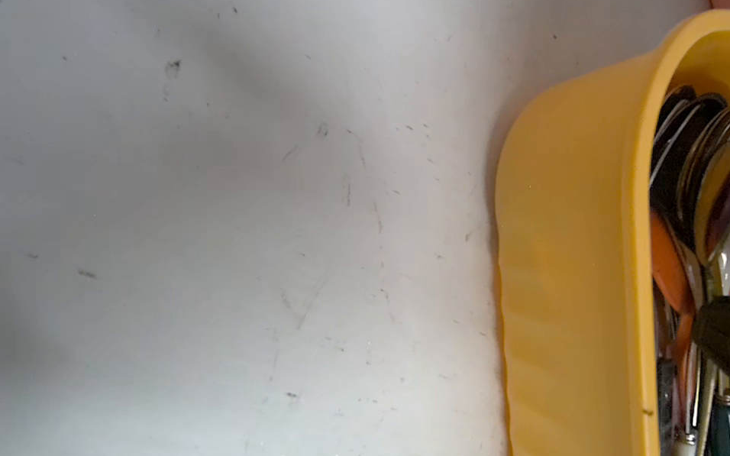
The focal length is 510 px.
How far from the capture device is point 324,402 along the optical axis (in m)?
0.16

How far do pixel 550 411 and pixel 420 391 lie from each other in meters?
0.04

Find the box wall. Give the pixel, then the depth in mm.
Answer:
[574, 331], 154 mm

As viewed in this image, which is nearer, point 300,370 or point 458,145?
point 300,370

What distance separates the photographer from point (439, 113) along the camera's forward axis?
177 millimetres

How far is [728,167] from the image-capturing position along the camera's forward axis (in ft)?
0.63

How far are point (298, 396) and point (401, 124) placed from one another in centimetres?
8.6

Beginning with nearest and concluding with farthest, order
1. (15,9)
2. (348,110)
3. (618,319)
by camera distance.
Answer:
(15,9) < (618,319) < (348,110)

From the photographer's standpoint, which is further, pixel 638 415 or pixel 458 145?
pixel 458 145

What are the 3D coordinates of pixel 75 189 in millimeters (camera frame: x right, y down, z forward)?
(-68, -9, 123)

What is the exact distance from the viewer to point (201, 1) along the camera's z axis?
0.446 ft

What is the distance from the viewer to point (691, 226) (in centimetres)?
19.6

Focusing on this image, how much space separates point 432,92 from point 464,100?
15 millimetres

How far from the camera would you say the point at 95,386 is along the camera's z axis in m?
0.13

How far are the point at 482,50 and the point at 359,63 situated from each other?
0.173 ft

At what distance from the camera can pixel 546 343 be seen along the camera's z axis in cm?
16.7

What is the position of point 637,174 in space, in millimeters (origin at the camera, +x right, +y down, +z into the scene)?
(69, -13, 128)

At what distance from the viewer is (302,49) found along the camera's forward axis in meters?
0.15
